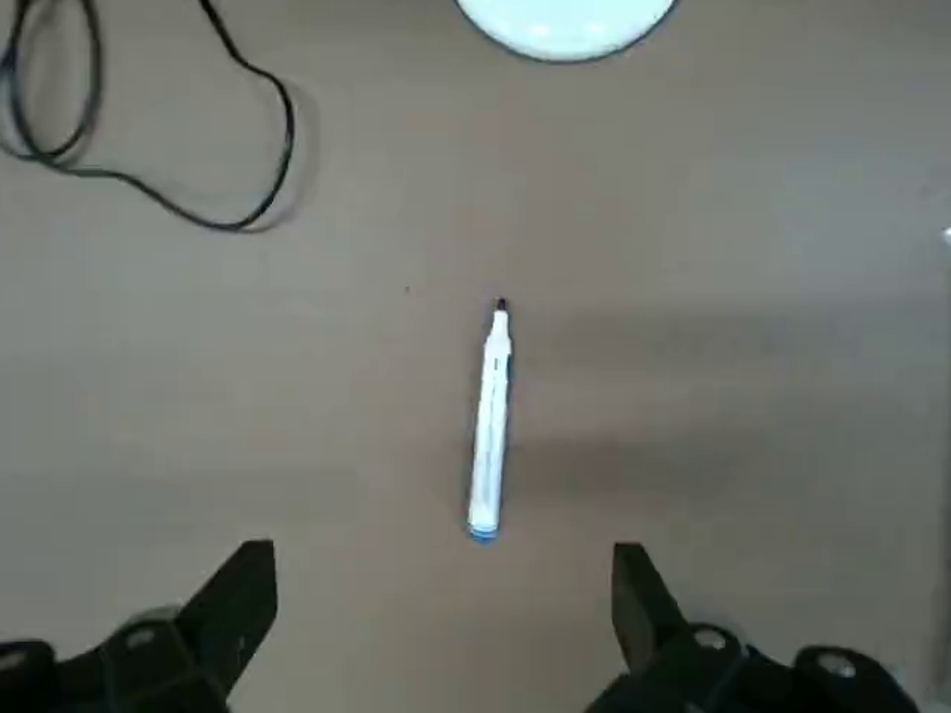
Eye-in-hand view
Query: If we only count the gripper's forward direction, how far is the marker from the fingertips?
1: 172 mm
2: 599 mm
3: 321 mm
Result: 1
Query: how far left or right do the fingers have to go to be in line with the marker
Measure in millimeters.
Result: 11 mm right.
